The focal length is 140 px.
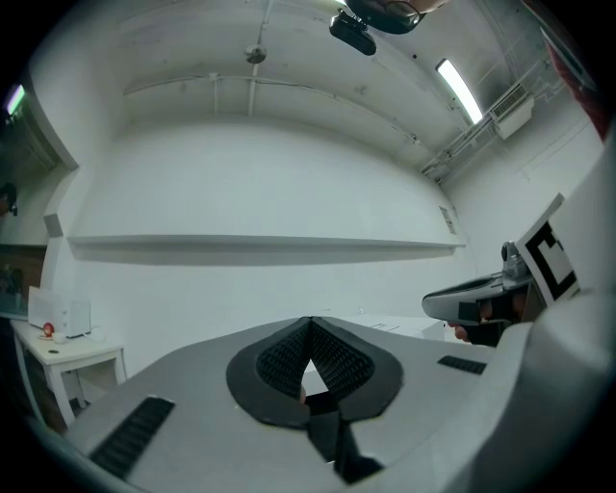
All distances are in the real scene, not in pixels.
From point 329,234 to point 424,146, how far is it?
241.9 cm

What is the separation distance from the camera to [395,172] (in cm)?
179.8

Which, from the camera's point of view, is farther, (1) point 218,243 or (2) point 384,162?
(2) point 384,162

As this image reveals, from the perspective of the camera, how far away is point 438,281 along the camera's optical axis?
152.4 centimetres

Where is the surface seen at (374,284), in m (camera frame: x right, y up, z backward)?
(0.557, -0.335, -1.155)

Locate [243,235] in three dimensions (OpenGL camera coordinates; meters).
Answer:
(-0.393, 0.059, -0.808)

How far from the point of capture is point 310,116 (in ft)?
4.726

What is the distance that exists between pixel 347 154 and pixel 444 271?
2.112 meters

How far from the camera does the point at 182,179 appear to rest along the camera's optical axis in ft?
2.576

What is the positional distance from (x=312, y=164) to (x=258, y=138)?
1.927ft

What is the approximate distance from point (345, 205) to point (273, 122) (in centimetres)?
128.4

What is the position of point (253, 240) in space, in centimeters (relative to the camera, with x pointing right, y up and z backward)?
(-35.4, 3.3, -87.9)

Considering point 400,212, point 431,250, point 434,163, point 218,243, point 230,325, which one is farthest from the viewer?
point 434,163

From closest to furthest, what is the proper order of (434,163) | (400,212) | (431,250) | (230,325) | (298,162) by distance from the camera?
1. (230,325)
2. (298,162)
3. (400,212)
4. (431,250)
5. (434,163)

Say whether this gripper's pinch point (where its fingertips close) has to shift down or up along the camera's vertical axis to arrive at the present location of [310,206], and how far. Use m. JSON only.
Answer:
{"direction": "up", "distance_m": 0.342}

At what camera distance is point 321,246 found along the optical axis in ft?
3.638

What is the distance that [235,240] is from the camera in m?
0.846

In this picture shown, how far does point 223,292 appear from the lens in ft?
2.558

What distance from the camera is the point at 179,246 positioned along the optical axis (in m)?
0.764

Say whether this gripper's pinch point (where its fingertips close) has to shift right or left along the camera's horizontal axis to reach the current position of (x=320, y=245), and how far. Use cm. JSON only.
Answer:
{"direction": "right", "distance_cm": 7.8}

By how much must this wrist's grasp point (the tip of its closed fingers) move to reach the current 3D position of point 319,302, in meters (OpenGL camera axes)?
(0.056, -0.340, -0.841)

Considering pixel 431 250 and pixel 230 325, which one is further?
pixel 431 250

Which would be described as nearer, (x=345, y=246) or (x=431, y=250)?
(x=345, y=246)

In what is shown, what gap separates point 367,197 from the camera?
1322 mm

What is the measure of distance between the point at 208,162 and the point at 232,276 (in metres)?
0.898

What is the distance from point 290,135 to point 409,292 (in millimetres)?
2056

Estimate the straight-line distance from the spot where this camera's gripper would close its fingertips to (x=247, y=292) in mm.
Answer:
851
